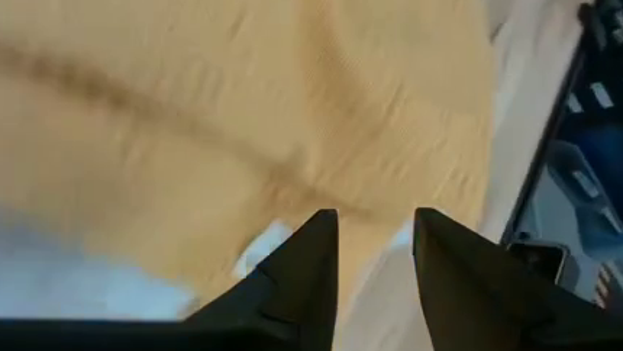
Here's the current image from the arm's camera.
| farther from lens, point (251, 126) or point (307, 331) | point (251, 126) |
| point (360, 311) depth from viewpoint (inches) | 11.4 |
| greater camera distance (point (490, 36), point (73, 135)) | point (490, 36) |
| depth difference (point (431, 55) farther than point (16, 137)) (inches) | 5.8 |
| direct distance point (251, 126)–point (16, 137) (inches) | 4.1 |
